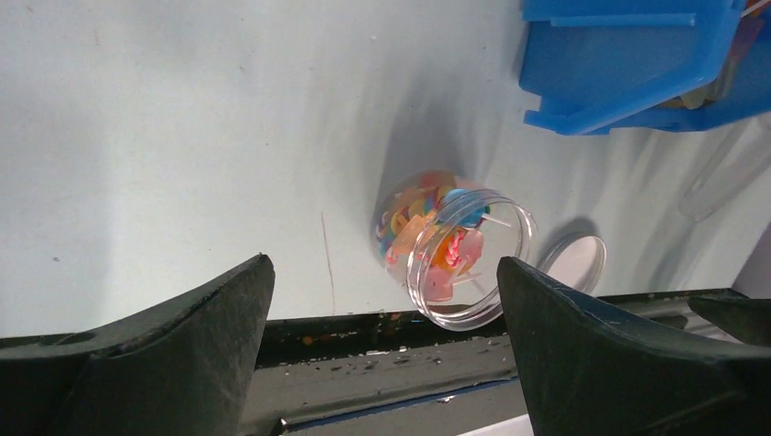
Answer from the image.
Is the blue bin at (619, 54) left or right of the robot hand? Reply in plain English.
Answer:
Horizontally, the blue bin at (619, 54) is offset from the gripper to the right.
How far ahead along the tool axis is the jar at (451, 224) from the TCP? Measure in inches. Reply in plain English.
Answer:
The forward distance from the fingertips along the gripper's pointing direction to the jar at (451, 224) is 1.7in.
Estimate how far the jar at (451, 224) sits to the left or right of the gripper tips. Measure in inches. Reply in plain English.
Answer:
The side offset from the fingertips to the jar at (451, 224) works out to 1.4in right.
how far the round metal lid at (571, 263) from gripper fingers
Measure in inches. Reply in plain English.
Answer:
The Euclidean distance from the gripper fingertips to the round metal lid at (571, 263) is 11.1in.
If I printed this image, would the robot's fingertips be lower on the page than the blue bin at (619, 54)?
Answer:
Yes.
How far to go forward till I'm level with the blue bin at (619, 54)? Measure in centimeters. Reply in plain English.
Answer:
The gripper's remaining advance to be level with the blue bin at (619, 54) is 9.9cm.
